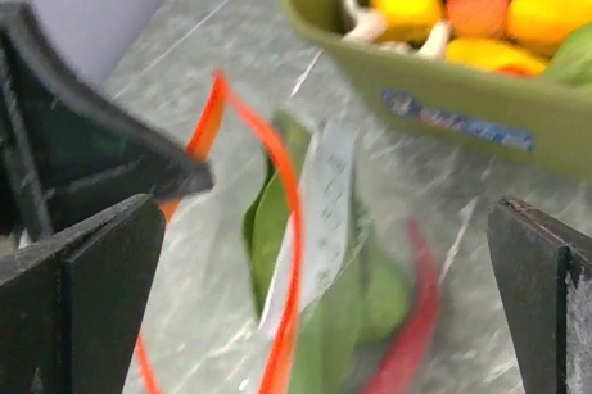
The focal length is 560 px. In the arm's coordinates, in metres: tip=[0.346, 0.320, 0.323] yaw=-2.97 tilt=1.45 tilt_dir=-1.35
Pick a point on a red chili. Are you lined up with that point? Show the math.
Red chili: at (406, 340)
Spot straight below the gripper: (480, 390)
Error right in the picture: about -0.048 m
Error up in the picture: about 0.034 m
Picture right, in the arm's axes = (cos(yaw), sin(yaw)) = (cos(-2.97), sin(-2.97)) = (-0.985, -0.171)
Picture up, in the arm's axes = (-sin(yaw), cos(yaw)) = (0.171, -0.985)
Move = error right * picture right + error up * picture up = -0.048 * (-0.985, -0.171) + 0.034 * (0.171, -0.985) = (0.053, -0.025) m
Target = tip + move = (0.346, 0.320) + (0.053, -0.025) = (0.399, 0.295) m
Length of the move = sqrt(0.053^2 + (-0.025)^2) = 0.059 m
Lined up (within 0.02 m)? 0.059 >= 0.02, so no
